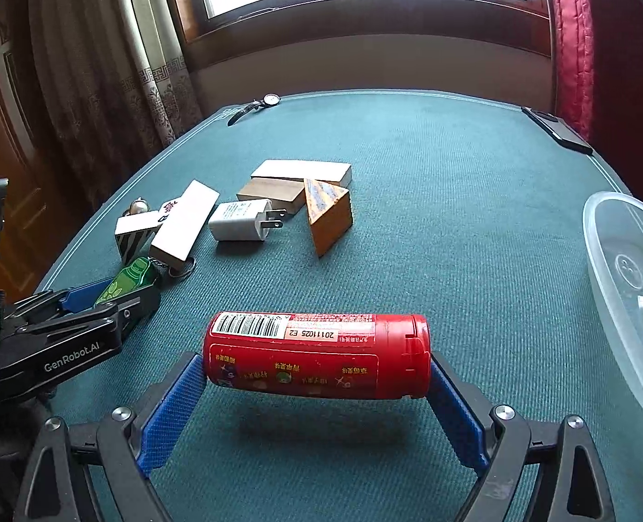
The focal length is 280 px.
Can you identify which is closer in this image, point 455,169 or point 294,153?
point 455,169

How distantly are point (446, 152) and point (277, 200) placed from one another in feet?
0.611

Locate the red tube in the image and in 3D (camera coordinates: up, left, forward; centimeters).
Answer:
(315, 355), at (-3.4, 0.2, 9.8)

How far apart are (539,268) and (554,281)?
1.5cm

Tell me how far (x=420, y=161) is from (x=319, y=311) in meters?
0.190

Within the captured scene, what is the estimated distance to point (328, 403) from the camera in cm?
12.3

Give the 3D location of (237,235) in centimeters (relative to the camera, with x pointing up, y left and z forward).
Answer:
(1.9, 6.3, 20.5)

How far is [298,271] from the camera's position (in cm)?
18.4

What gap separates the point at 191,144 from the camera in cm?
43.7

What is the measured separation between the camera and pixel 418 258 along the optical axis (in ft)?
0.574

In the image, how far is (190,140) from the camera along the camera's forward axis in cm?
45.5

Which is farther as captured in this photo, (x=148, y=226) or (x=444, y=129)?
(x=444, y=129)

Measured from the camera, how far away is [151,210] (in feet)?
0.946

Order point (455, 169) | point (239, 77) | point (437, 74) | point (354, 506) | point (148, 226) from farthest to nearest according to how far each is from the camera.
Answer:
point (239, 77)
point (437, 74)
point (455, 169)
point (148, 226)
point (354, 506)

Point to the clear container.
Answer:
(634, 300)

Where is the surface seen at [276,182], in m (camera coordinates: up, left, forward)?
(0.069, 0.039, 0.239)

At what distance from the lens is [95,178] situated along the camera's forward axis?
0.775m

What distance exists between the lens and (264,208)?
20.2cm

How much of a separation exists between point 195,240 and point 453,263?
201 mm
